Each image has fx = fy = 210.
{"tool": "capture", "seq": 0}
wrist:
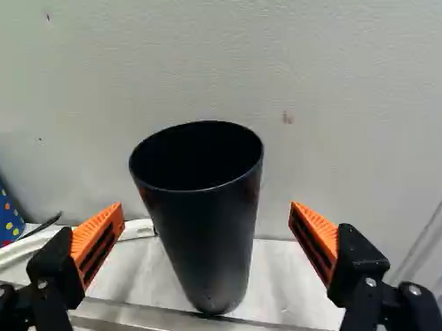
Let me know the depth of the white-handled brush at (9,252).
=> 24.4 centimetres
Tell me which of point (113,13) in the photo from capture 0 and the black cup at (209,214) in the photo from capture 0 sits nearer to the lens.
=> the black cup at (209,214) in the photo from capture 0
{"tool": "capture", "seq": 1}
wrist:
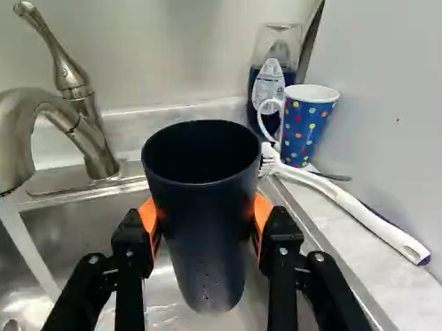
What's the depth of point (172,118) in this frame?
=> 44.8 centimetres
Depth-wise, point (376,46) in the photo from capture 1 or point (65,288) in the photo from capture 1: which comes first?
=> point (65,288) in the photo from capture 1
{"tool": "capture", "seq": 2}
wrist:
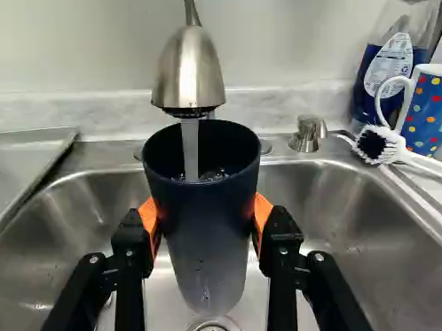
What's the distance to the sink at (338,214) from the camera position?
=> 39.7 centimetres
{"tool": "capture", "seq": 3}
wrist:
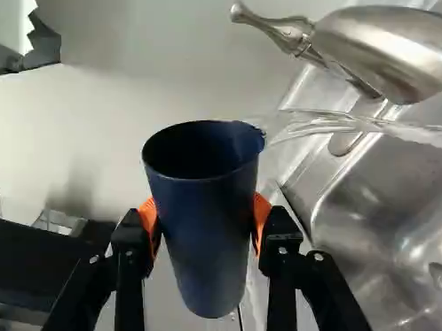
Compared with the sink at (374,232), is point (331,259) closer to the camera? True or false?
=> true
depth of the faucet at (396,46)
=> 12.6 centimetres
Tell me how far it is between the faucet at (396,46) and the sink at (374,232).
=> 34.1 centimetres
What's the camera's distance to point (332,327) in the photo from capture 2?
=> 10.1 centimetres
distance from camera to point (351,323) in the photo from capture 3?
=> 9.3 centimetres
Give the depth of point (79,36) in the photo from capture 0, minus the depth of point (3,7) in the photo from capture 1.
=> -10.9 centimetres
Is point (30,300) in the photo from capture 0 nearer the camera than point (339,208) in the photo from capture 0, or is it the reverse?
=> point (30,300) in the photo from capture 0
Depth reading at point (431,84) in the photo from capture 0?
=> 16.3 centimetres
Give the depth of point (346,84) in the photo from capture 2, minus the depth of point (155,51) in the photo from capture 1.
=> 7.0 centimetres
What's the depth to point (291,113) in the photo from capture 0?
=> 18.6 centimetres
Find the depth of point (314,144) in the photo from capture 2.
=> 40.2 centimetres
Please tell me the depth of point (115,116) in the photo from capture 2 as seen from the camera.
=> 42.7 centimetres
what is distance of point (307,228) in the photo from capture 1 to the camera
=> 32.3 centimetres
